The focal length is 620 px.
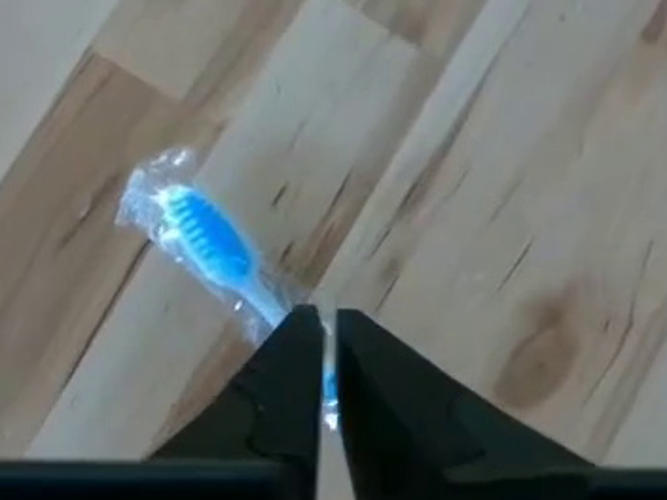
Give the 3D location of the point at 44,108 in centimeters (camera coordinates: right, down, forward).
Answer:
(-7.9, -3.9, 15.9)

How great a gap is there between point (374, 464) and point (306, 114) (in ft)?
0.39

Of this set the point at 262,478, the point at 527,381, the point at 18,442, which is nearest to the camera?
the point at 262,478

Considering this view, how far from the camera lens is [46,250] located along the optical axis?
0.16m

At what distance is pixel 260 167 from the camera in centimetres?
17.1

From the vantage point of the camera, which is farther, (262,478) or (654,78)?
(654,78)

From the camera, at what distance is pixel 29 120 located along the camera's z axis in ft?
0.52

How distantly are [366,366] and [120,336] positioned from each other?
104 mm

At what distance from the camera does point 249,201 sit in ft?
0.56

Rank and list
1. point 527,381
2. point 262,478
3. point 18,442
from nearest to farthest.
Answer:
point 262,478, point 18,442, point 527,381

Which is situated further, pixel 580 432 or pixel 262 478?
pixel 580 432

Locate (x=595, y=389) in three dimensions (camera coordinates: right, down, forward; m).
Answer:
(0.076, 0.041, 0.189)

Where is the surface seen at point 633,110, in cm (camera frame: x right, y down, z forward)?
(8.9, -4.2, 19.1)

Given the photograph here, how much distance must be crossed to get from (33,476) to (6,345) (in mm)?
144

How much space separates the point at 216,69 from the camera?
0.552ft

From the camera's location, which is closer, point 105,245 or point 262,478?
point 262,478

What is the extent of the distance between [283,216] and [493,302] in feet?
0.21

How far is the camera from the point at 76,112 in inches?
6.34

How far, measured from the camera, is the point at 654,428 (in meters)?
0.19

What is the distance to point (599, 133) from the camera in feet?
0.62

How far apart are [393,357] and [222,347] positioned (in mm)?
93

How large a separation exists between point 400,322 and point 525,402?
0.04 m

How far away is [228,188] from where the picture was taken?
169 millimetres
